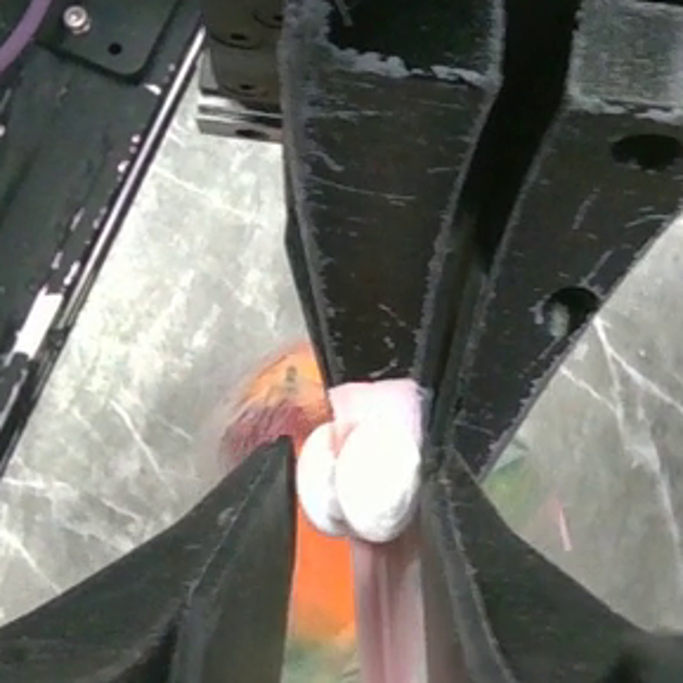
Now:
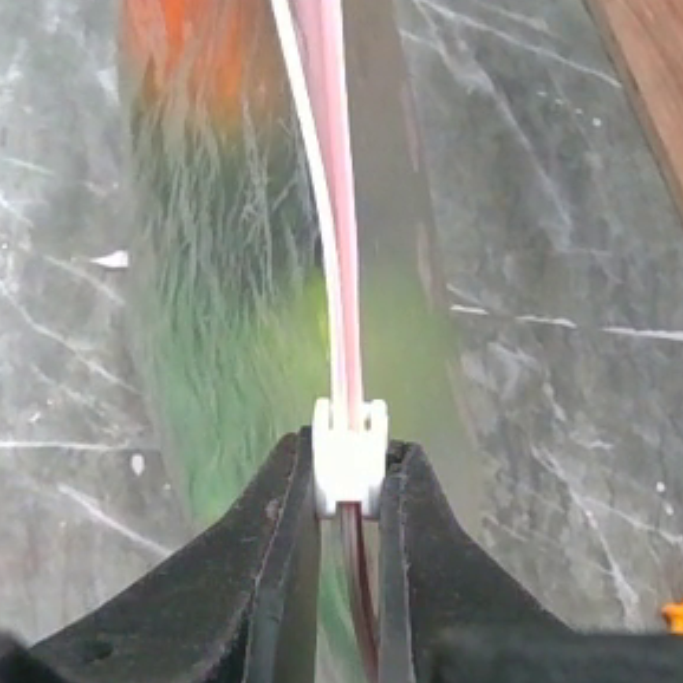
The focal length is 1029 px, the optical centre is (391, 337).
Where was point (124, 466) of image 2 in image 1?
out of view
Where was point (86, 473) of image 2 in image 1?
out of view
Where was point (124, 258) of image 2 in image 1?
hidden
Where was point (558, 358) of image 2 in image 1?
out of view
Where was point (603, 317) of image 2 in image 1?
out of view
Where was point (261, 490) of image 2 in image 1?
on the gripper
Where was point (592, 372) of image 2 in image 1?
out of view
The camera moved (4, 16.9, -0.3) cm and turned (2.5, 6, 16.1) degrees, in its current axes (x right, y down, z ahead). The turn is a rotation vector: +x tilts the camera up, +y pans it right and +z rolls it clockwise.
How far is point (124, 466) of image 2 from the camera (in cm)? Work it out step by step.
Match in image 1: out of view, so can't triangulate
Estimated depth ≈ 42.5 cm
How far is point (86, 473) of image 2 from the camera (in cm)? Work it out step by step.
Match in image 1: out of view, so can't triangulate
Estimated depth ≈ 42.3 cm
